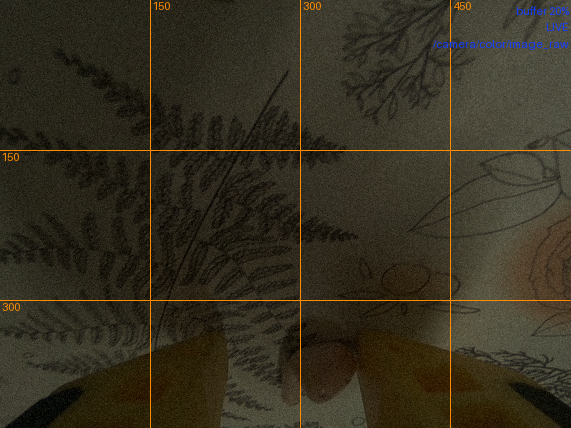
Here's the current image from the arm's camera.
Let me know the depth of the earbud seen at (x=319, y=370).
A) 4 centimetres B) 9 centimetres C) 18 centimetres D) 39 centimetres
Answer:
B) 9 centimetres
